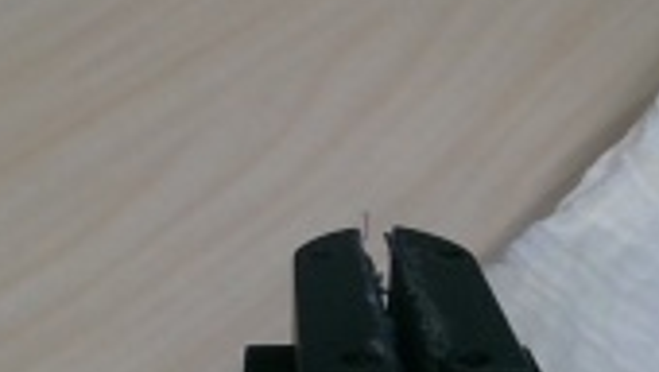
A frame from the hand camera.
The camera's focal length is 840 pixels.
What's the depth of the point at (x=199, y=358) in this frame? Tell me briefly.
The range from the camera to the point at (x=199, y=358) is 20.2 cm.
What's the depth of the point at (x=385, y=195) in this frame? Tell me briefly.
The range from the camera to the point at (x=385, y=195) is 23.7 cm.
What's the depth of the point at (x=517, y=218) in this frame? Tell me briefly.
The range from the camera to the point at (x=517, y=218) is 23.2 cm.
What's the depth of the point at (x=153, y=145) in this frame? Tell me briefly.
The range from the camera to the point at (x=153, y=145) is 25.0 cm.
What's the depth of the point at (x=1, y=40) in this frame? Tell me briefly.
The range from the camera to the point at (x=1, y=40) is 28.1 cm.
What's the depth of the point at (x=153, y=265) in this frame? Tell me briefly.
The range from the camera to the point at (x=153, y=265) is 22.0 cm.
